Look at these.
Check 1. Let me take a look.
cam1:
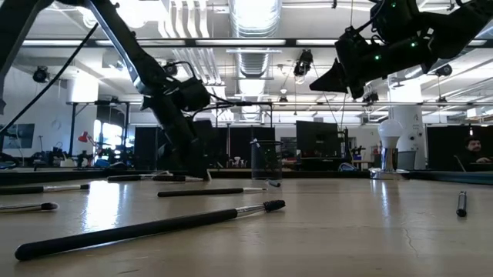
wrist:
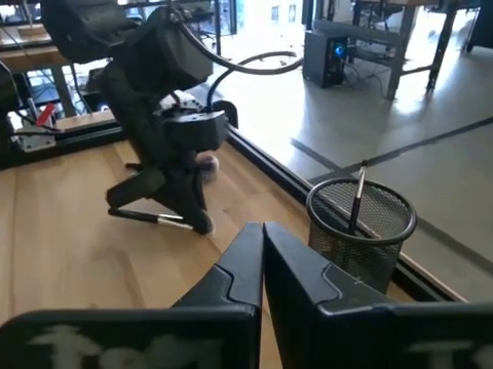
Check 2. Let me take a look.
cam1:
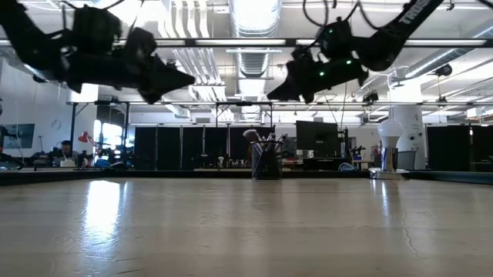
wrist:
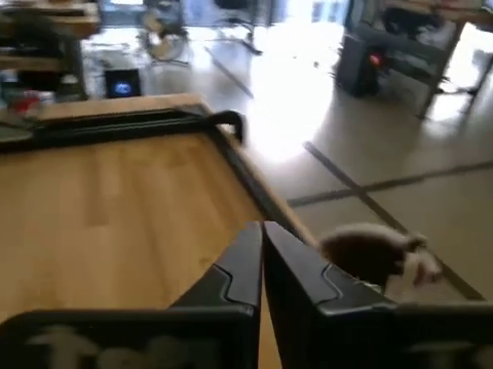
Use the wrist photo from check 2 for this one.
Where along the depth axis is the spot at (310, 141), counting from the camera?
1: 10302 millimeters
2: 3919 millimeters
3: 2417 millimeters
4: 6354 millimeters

3: 2417 millimeters

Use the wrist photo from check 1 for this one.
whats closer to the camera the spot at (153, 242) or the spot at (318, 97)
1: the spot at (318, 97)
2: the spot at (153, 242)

2: the spot at (153, 242)

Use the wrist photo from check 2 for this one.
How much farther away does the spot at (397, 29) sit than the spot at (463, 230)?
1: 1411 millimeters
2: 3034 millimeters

1: 1411 millimeters

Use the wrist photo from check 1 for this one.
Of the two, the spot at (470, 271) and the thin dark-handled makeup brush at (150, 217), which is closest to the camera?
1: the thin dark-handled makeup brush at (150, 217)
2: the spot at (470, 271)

1: the thin dark-handled makeup brush at (150, 217)

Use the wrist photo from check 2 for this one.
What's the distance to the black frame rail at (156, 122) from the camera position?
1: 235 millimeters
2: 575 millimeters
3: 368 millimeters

2: 575 millimeters

